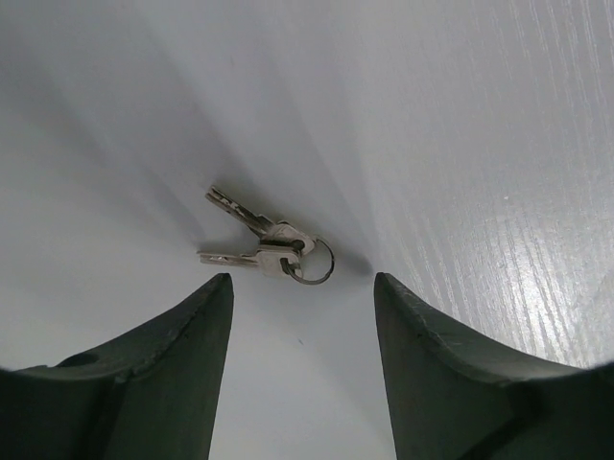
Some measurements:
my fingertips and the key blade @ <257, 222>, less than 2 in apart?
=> Yep.
